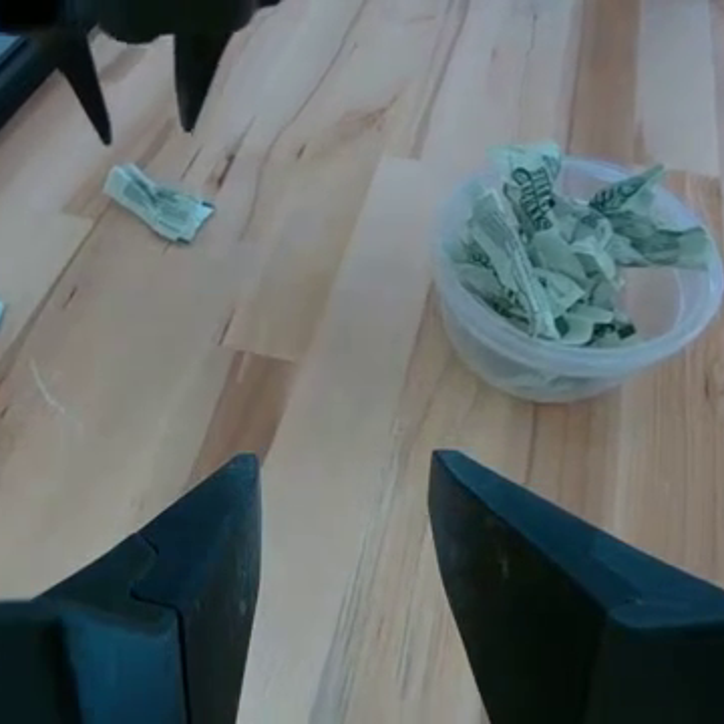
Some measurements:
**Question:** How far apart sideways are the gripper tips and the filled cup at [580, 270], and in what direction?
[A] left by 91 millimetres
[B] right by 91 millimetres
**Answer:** [B]

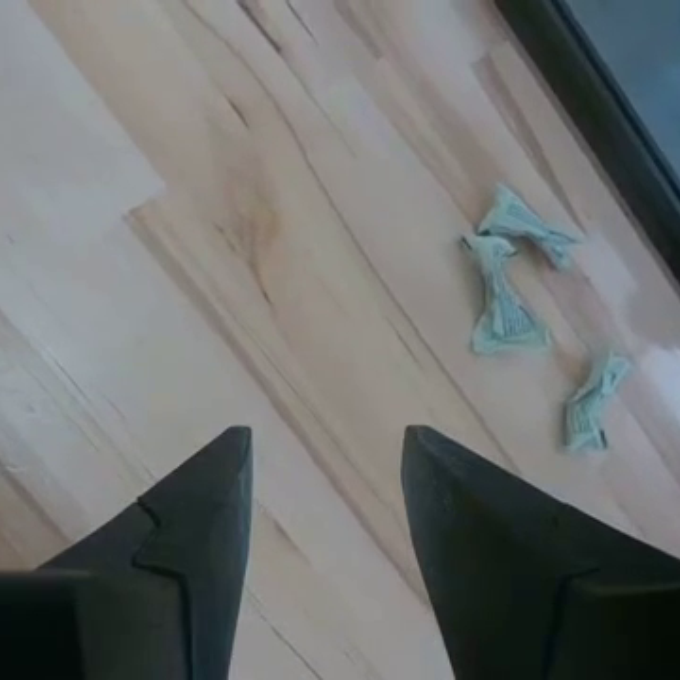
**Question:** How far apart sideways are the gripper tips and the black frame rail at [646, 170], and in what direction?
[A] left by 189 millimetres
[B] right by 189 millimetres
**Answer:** [B]

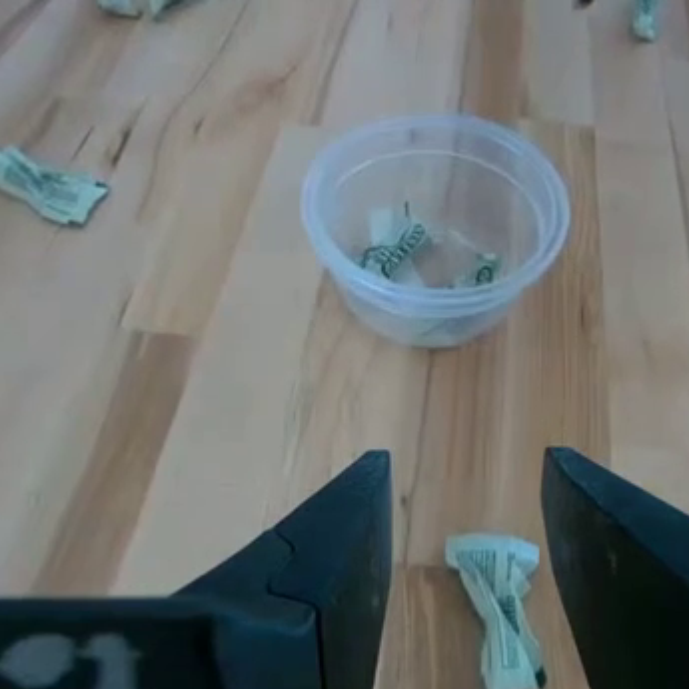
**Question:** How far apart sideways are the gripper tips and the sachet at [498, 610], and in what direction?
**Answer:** right by 17 millimetres

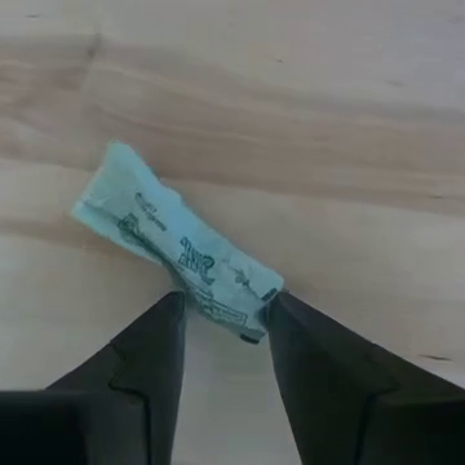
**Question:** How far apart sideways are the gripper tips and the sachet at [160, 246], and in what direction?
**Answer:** left by 17 millimetres

